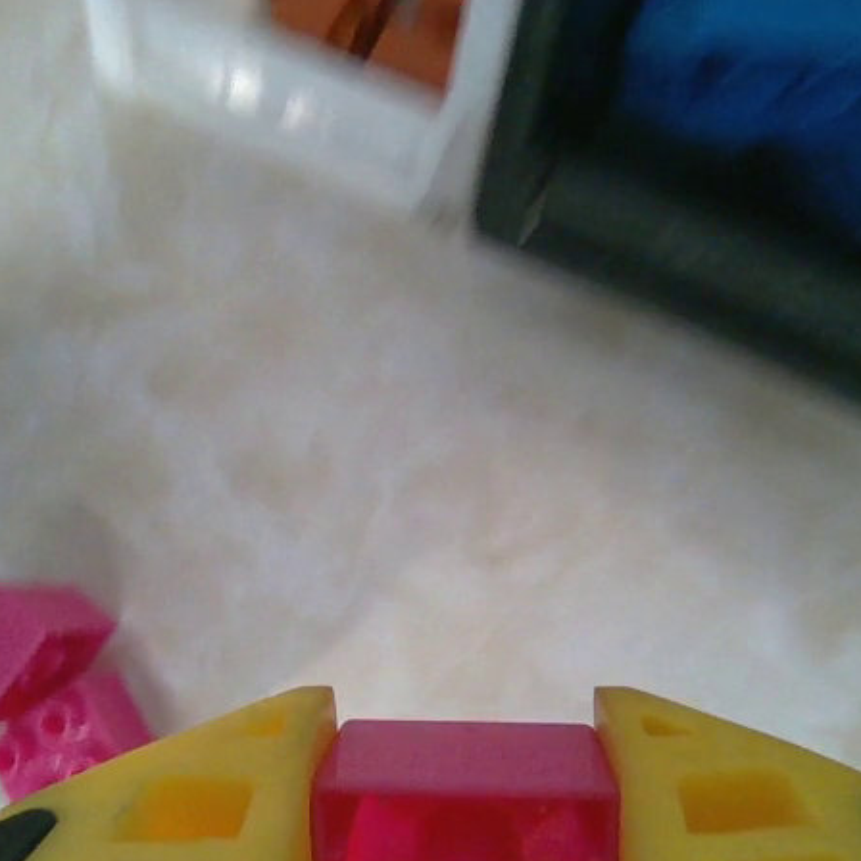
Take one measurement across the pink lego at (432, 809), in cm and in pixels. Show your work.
Actual size ≈ 2.6 cm
Endpoints: (312, 809), (617, 809)
Apparent size = 617 - 312 = 305 px
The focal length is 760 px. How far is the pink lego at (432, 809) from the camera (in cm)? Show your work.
Depth = focal length · actual size / apparent size = 760 · 2.6 / 305 = 6.5 cm
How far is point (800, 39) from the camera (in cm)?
14.7
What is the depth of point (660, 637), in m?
0.194
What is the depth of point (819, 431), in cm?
19.7
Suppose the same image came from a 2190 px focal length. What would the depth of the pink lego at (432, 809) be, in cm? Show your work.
Depth = focal length · actual size / apparent size = 2190 · 2.6 / 305 = 18.7 cm
